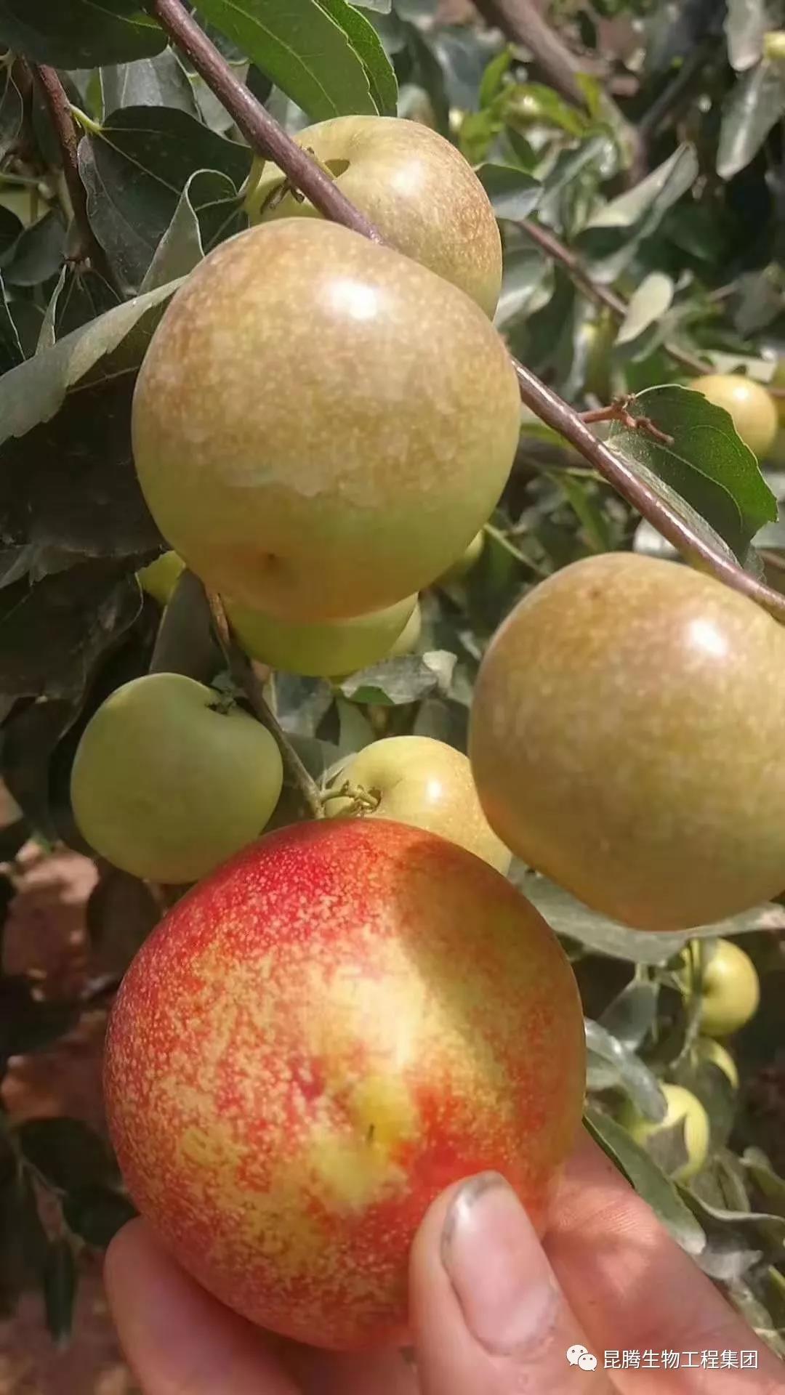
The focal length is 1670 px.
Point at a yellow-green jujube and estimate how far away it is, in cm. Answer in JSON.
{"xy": [320, 421], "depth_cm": 16.8}
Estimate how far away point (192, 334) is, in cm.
17.4
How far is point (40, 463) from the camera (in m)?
0.214
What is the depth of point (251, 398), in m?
0.169
